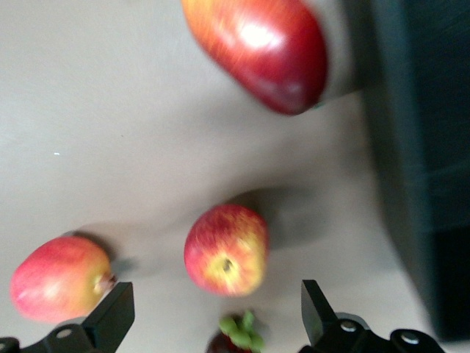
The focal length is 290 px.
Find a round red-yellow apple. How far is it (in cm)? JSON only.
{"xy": [225, 249], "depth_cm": 21.2}
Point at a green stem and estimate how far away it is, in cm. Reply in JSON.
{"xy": [236, 337], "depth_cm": 29.4}
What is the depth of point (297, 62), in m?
0.164
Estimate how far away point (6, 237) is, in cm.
30.4
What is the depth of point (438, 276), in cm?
21.7
